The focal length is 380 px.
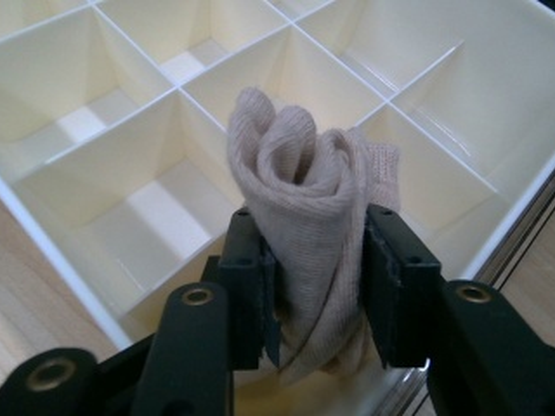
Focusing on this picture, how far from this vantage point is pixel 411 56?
205 millimetres

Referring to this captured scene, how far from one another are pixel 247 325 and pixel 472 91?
0.179m

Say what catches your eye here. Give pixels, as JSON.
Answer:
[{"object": "sock", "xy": [302, 198]}]

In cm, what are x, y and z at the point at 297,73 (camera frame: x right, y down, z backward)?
(1.0, -6.7, -18.7)

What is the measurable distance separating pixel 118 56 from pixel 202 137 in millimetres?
57

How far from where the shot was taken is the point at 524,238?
0.623ft

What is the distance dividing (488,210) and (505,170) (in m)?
0.049

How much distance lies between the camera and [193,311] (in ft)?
0.209

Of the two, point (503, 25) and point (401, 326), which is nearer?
point (401, 326)

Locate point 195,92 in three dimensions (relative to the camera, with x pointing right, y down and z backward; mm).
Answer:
(-34, -47, -154)

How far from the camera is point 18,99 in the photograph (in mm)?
162

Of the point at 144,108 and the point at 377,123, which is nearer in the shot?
the point at 144,108

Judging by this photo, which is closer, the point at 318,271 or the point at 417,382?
the point at 318,271

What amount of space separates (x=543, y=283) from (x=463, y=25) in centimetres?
13.2

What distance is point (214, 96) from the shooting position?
0.167 m

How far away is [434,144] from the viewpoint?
0.501 ft

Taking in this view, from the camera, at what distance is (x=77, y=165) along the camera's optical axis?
0.440 ft

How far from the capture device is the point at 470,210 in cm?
15.8
